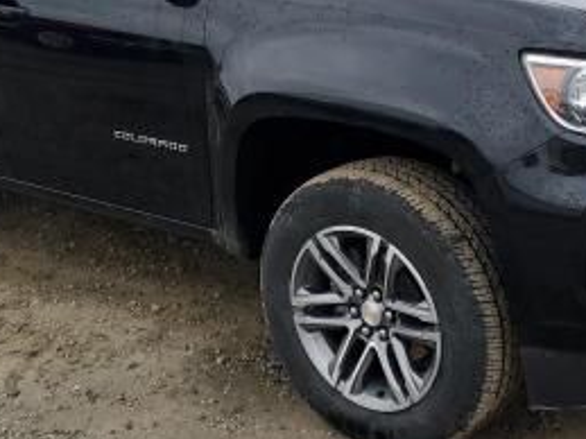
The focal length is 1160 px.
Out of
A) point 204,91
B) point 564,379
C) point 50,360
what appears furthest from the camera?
point 50,360

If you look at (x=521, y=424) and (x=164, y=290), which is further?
(x=164, y=290)

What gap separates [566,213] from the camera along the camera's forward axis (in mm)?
2697

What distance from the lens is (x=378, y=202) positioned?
3032mm

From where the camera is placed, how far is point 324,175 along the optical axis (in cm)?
321

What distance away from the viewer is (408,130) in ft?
9.55

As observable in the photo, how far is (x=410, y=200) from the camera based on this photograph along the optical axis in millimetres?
2975

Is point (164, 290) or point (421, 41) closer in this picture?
point (421, 41)

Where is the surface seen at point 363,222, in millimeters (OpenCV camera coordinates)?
(186, 8, 3092)

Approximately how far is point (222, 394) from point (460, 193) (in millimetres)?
1158

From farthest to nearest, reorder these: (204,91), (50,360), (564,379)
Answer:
(50,360)
(204,91)
(564,379)

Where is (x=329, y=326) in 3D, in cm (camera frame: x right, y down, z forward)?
(10, 30, 331)

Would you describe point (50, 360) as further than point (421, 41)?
Yes

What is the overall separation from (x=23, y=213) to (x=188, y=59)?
2390 millimetres

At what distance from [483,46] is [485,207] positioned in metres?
0.39

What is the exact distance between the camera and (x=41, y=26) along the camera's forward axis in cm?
383

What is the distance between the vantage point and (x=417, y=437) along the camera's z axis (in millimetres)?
3179

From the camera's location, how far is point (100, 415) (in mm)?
3667

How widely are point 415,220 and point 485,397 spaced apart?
0.49 metres

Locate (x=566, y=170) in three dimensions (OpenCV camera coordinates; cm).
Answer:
(64, -11, 269)

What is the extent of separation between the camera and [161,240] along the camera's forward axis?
5.05 m

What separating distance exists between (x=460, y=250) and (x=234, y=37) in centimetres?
93

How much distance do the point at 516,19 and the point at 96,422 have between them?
1.81 metres
